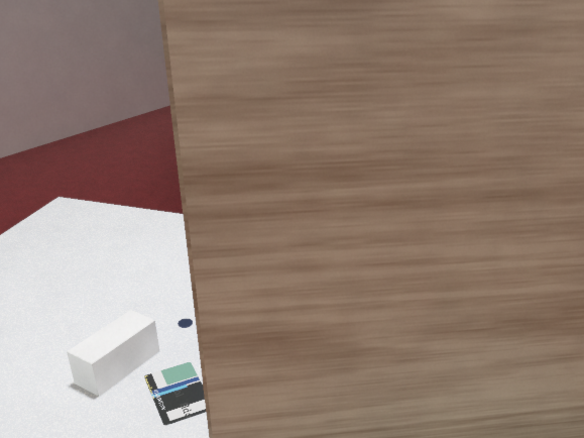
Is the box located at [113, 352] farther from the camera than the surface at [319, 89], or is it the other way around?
box located at [113, 352]

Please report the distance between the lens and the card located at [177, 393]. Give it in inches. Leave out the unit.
27.4

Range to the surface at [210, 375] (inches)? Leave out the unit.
19.3

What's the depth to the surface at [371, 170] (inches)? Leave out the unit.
16.7

